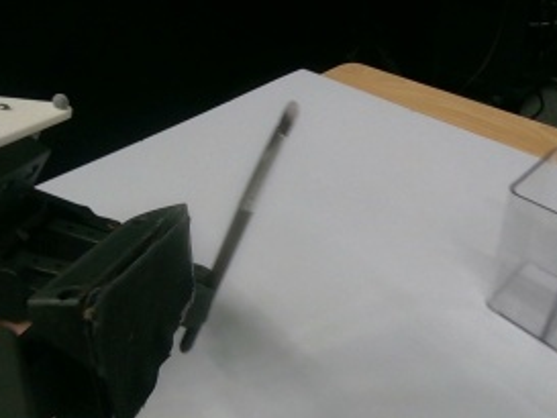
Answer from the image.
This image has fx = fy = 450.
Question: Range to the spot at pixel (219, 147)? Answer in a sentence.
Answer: The scene depth at the spot at pixel (219, 147) is 0.501 m.

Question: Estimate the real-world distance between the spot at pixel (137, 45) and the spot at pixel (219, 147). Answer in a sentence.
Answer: The segment joining the spot at pixel (137, 45) and the spot at pixel (219, 147) has a length of 0.620 m.

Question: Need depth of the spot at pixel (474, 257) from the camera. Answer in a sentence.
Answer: The estimated depth of the spot at pixel (474, 257) from the camera is 0.324 m.

